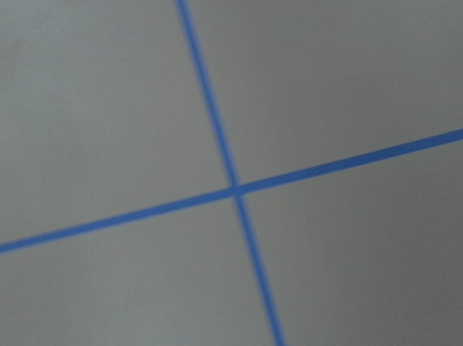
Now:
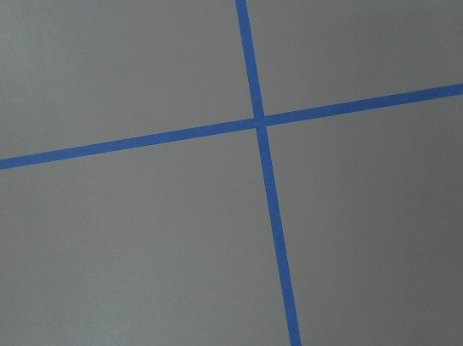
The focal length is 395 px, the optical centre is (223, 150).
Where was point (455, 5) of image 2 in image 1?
[453, 46]
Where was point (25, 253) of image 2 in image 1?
[63, 305]
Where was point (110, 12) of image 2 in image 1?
[124, 80]
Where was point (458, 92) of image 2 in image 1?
out of view
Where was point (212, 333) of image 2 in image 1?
out of view
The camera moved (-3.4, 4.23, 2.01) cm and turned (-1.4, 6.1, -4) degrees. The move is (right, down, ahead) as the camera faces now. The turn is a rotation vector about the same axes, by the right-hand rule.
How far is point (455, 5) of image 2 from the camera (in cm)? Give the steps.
Same point in image 1: (453, 46)
Lens distortion: small
Corrected for the turn = (453, 46) rotated by (1.4, -6.1, 4) degrees = (408, 56)
Parallax in y = 56 - 5 = 51 px
Pixels from centre = 56 - 150 = -94 px
Depth = (focal length * move down - pixels from centre * move ahead) / parallax = (395 * 4.23 - (-94) * 2.01) / 51 = (1670.85 - (-188.94)) / 51 = 1859.79 / 51 = 36.5 cm
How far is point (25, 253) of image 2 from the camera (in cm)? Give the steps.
Same point in image 1: (63, 305)
Lens distortion: small
Corrected for the turn = (63, 305) rotated by (1.4, -6.1, 4) degrees = (3, 288)
Parallax in y = 288 - 253 = 35 px
Pixels from centre = 288 - 150 = 138 px
Depth = (focal length * move down - pixels from centre * move ahead) / parallax = (395 * 4.23 - 138 * 2.01) / 35 = (1670.85 - 277.38) / 35 = 1393.47 / 35 = 39.8 cm
